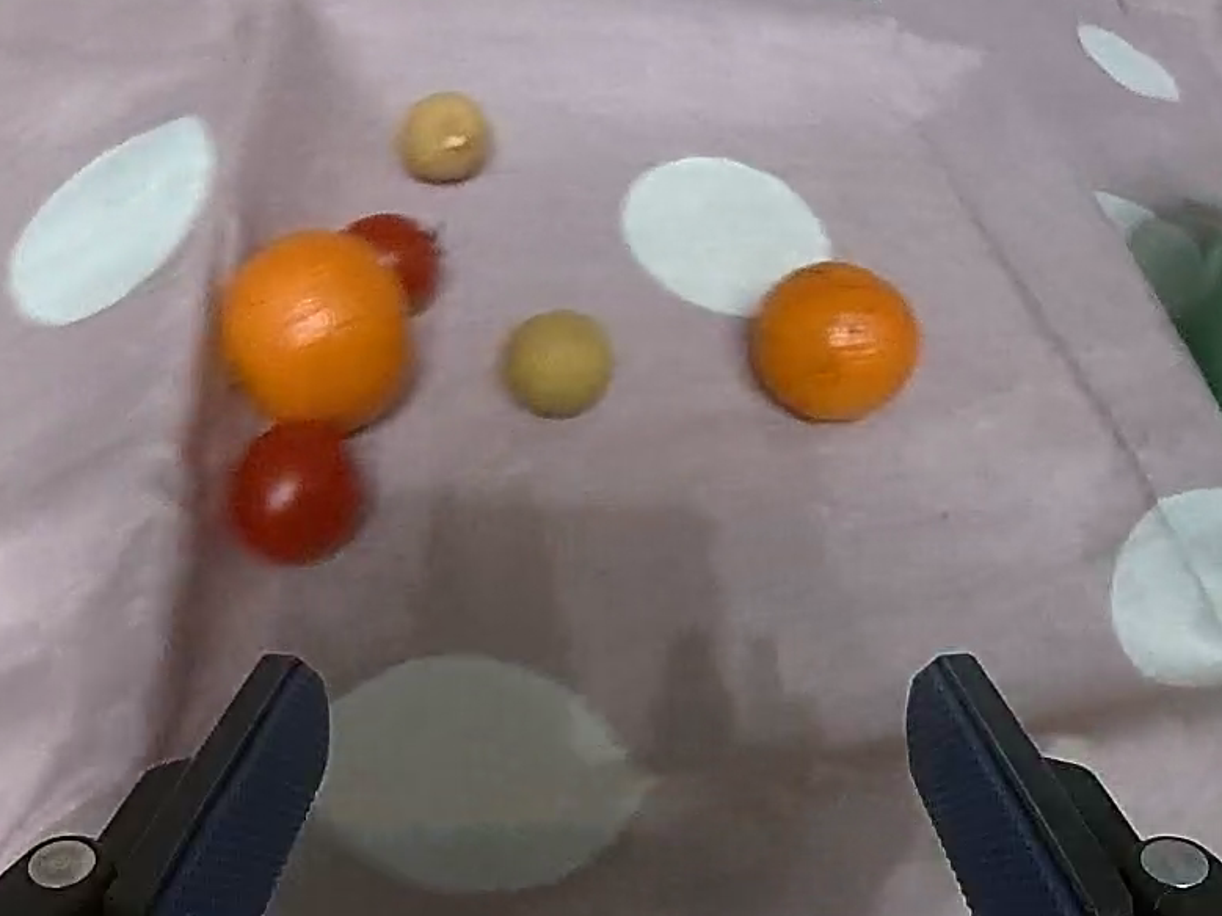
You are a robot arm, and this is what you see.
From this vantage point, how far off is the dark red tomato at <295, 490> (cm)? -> roughly 18.9 cm
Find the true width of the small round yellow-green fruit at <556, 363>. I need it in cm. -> roughly 2.7 cm
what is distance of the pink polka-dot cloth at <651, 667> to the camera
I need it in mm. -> roughly 206 mm
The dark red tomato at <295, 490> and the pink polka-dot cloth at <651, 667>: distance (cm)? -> roughly 8.5 cm
